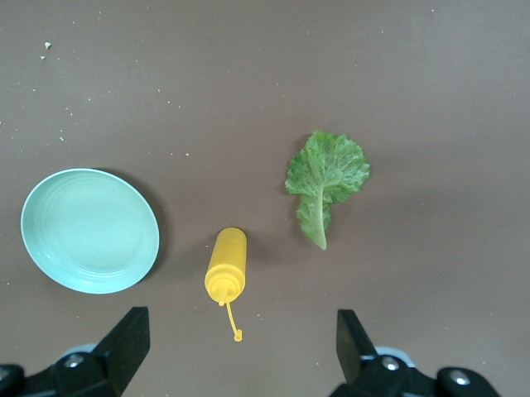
Prompt: If the robot moves its gripper to the right, does the gripper move toward the mint-green plate seen at (89, 227)?
Response: Nope

Prompt: So if the mint-green plate seen at (89, 227) were to go to where the lettuce leaf seen at (330, 169) is, what's that move in the camera's left/right, up/down and forward/back?
Response: 14.3 inches to the right / 3.4 inches up / 0.8 inches back

Prompt: State whether the fingertips appear to the right or left of the mustard bottle in the image.
Response: Right

Prompt: Does the mustard bottle need to move down or up in the image so that it reaches the lettuce leaf?
Response: Up

